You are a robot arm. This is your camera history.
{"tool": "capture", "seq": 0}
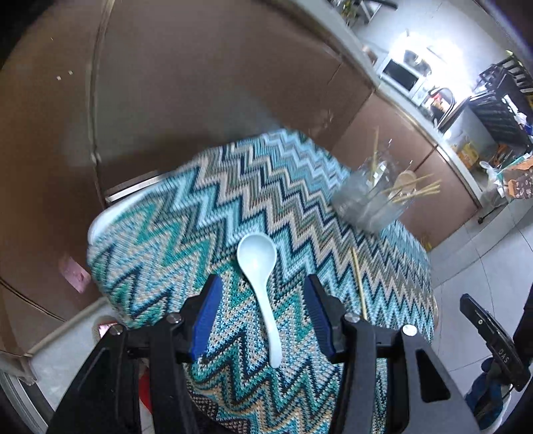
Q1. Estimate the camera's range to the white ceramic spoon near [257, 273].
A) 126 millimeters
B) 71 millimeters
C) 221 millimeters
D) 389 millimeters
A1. C

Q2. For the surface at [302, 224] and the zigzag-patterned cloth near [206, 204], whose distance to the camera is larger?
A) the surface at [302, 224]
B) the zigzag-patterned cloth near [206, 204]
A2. A

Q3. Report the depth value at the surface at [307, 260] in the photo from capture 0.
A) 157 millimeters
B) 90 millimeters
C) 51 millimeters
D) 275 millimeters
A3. D

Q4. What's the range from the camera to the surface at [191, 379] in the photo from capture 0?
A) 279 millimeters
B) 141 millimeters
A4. B

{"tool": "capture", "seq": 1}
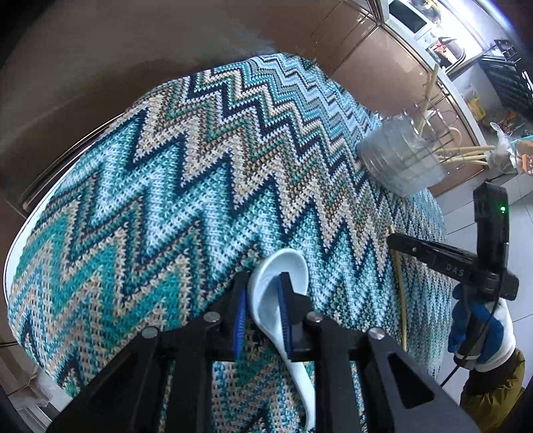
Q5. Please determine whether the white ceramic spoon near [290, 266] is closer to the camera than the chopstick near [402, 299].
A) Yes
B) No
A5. A

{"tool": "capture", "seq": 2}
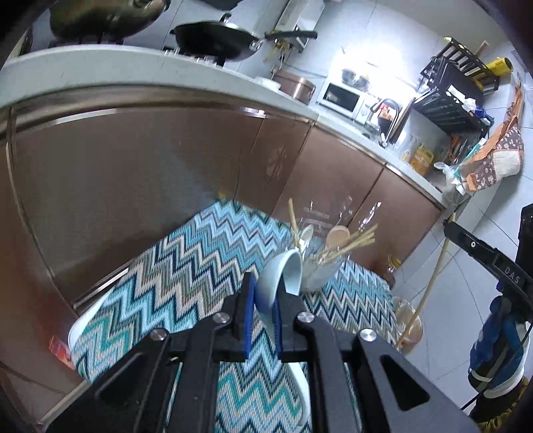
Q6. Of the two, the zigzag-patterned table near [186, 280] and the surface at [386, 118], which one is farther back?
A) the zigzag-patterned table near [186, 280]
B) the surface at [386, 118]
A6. B

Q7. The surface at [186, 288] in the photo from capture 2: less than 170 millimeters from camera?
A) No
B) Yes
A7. A

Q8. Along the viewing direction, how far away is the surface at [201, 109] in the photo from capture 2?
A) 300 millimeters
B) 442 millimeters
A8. A

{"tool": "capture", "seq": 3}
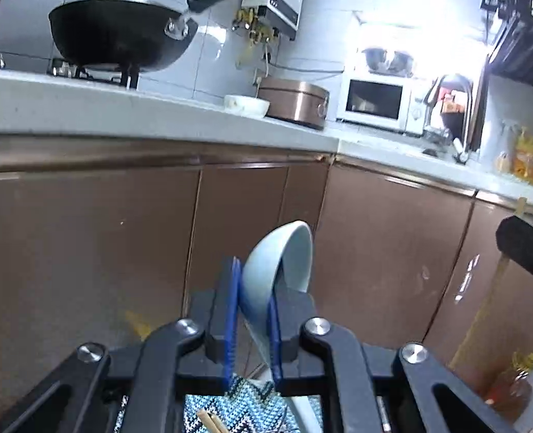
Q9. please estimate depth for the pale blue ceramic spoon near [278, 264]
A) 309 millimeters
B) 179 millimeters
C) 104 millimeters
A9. C

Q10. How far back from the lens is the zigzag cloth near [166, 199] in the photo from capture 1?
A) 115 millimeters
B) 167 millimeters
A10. A

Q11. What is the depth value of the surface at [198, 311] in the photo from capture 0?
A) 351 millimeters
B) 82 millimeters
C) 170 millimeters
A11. B

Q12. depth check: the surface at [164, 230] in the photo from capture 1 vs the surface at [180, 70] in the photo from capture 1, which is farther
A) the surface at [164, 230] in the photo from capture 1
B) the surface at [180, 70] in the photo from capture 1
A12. B

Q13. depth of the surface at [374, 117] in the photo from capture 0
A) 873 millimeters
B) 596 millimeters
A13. A

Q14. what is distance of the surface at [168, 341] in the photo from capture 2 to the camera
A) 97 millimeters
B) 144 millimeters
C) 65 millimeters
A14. C

